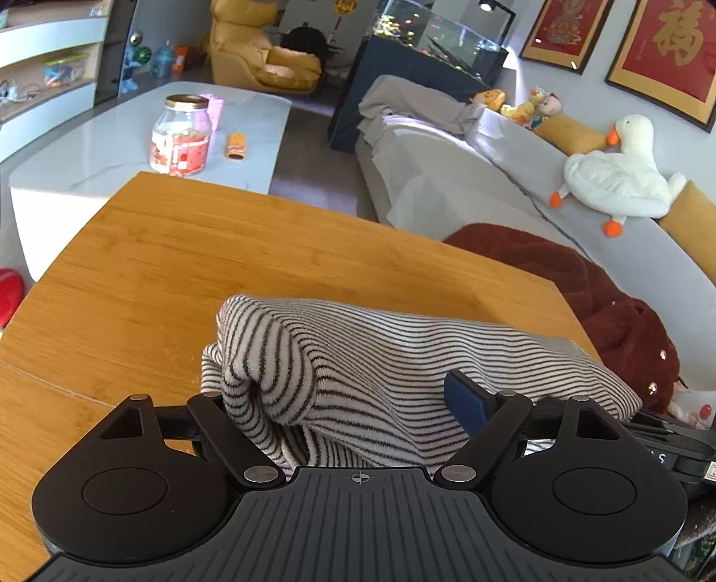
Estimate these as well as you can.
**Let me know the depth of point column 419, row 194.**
991 mm

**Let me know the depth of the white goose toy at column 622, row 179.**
836 mm

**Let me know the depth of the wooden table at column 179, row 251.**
232 mm

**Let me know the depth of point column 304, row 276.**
264 mm

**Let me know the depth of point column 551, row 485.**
50 mm

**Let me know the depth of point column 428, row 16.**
1614 mm

